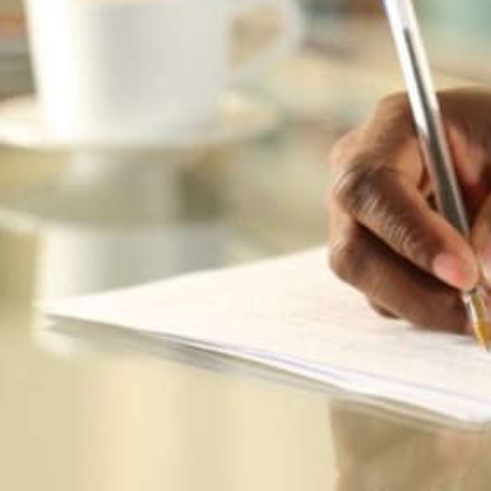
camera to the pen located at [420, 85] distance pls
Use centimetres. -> 81.2
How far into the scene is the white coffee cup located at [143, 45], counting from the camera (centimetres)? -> 104.9
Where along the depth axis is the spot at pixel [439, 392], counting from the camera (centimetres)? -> 72.4
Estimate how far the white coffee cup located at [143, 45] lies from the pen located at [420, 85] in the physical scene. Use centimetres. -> 26.4
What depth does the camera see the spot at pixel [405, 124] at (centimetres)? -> 81.9
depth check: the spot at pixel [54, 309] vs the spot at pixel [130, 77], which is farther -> spot at pixel [130, 77]
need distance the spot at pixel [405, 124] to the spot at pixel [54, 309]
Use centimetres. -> 12.3
